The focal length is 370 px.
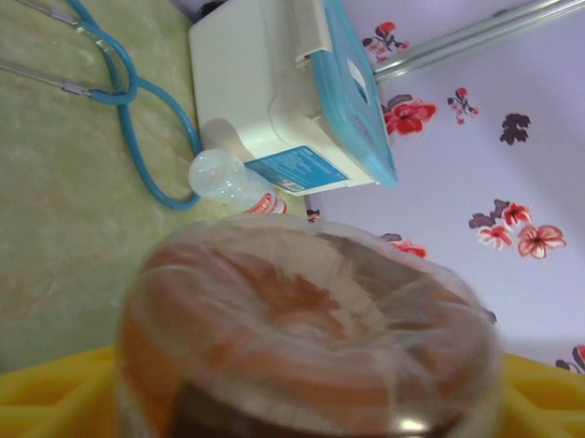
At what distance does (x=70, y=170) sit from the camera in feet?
0.908

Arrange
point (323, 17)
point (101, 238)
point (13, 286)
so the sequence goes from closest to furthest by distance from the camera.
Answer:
point (13, 286)
point (101, 238)
point (323, 17)

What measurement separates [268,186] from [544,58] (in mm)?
549

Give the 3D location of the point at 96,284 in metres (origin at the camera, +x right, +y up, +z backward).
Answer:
(-0.148, -0.050, -0.274)

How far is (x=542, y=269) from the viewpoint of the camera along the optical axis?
60.3 cm

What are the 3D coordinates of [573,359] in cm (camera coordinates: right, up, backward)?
(44.2, -22.1, -57.4)

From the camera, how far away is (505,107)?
2.129ft

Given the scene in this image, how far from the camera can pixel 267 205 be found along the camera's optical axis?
18.14 inches

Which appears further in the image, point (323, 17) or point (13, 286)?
point (323, 17)

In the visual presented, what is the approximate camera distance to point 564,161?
605mm

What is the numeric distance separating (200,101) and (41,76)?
19.1cm

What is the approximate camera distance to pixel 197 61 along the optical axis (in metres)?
0.453

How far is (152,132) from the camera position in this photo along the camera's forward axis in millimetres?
370

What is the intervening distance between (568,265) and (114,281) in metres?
0.660

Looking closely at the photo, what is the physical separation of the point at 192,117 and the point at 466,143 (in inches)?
19.53

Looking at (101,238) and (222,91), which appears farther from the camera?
(222,91)

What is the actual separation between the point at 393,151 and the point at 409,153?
0.031 meters

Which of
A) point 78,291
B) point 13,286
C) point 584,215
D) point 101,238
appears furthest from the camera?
point 584,215

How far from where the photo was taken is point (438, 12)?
1.998 feet

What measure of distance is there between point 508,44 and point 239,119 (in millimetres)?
549

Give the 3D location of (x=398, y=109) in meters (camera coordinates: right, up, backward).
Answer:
(0.211, 0.217, -0.726)

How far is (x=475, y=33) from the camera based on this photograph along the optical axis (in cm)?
65.8

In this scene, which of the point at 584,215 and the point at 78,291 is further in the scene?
the point at 584,215
